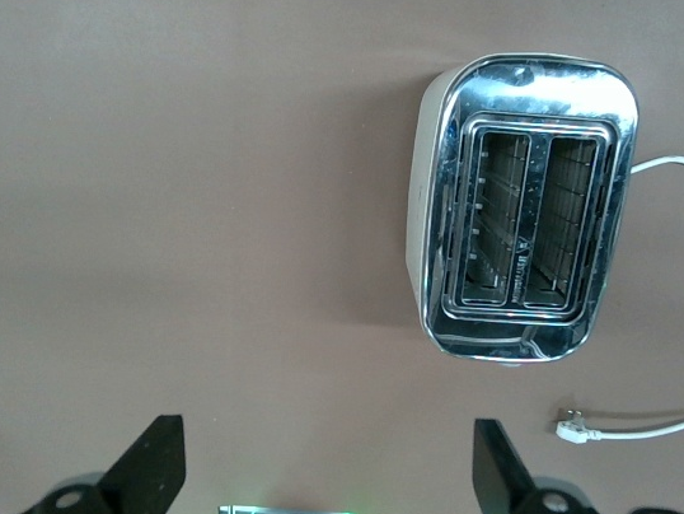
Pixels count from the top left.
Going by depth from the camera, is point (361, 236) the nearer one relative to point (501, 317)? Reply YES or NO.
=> NO
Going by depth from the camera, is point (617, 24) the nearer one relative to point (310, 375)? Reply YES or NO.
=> YES
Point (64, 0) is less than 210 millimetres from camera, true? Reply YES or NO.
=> NO
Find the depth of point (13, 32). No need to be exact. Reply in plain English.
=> It's about 523 millimetres away.
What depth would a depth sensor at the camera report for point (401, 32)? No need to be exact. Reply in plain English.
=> Estimated at 505 millimetres.
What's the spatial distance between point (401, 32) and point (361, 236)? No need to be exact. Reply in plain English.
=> approx 224 millimetres
